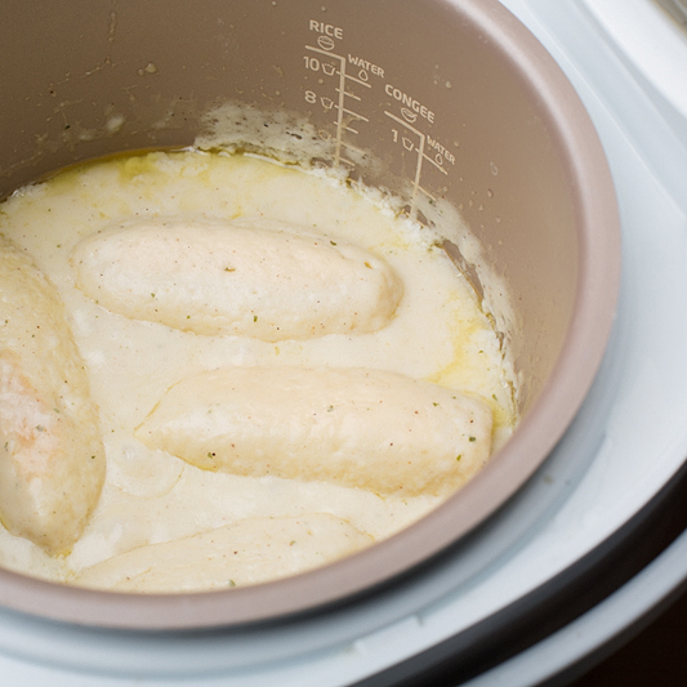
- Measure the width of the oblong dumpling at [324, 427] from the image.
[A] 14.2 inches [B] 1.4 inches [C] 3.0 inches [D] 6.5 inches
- B
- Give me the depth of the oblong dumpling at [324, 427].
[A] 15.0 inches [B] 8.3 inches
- A
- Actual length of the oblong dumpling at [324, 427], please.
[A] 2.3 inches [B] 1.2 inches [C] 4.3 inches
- C
